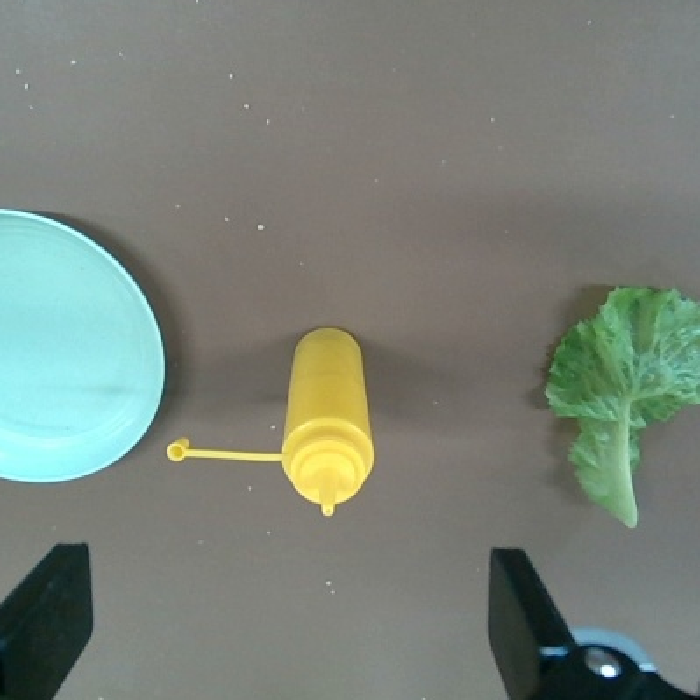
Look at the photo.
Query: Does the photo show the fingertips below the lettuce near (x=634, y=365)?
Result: Yes.
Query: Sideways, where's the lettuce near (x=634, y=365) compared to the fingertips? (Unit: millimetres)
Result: Right 211mm.
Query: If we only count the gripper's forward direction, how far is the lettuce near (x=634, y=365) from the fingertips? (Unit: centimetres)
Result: About 29.2cm.
